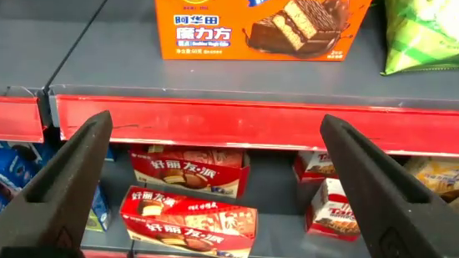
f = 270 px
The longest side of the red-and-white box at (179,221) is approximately 9.6 in.
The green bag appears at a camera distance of 9.3 in.
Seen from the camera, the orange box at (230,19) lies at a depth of 9.4 in.
